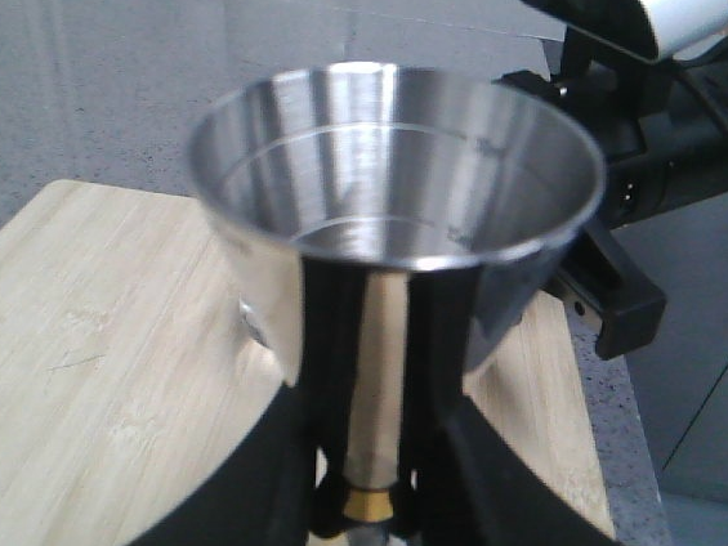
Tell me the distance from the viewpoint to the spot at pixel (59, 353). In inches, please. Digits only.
10.2

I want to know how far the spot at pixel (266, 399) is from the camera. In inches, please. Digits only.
9.8

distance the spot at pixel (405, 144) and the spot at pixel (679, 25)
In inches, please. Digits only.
5.3

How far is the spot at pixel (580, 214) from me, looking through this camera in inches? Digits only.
2.8

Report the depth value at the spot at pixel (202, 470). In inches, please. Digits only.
8.8

